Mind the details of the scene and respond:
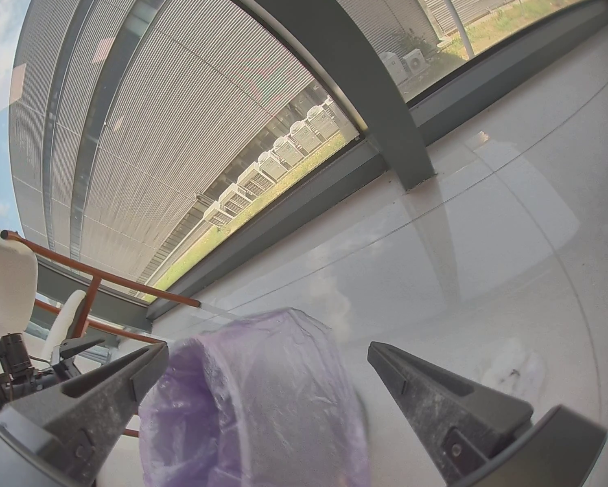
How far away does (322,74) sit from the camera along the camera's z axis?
0.322 metres

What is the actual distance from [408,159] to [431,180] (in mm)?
76

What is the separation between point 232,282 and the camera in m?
0.628

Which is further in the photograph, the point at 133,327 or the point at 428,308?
the point at 133,327

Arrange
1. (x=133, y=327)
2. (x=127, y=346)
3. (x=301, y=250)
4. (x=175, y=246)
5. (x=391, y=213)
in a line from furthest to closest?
1. (x=127, y=346)
2. (x=133, y=327)
3. (x=175, y=246)
4. (x=301, y=250)
5. (x=391, y=213)

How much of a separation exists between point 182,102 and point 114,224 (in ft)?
1.733

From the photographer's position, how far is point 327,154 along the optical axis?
0.478m

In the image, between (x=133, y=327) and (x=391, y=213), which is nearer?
(x=391, y=213)

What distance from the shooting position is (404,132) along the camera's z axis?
278 millimetres

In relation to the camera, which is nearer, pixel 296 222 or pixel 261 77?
pixel 261 77

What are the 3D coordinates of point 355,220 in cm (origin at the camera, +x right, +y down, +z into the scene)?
(10.7, -4.6, 43.6)

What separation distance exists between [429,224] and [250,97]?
0.404m

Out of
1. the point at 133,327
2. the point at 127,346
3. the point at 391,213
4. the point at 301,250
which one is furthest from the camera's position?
the point at 127,346

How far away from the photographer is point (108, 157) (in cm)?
37.8

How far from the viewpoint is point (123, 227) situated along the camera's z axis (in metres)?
0.576

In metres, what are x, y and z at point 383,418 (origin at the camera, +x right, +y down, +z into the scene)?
(0.122, 0.244, 0.242)

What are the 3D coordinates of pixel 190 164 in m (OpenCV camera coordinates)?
(-0.277, -0.200, 0.453)

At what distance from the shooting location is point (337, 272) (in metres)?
0.410

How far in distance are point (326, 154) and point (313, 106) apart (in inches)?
4.64

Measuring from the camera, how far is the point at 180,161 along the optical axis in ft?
1.452

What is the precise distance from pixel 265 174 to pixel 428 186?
0.363 metres

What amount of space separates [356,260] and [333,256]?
0.053 m

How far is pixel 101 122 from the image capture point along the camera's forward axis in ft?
0.999
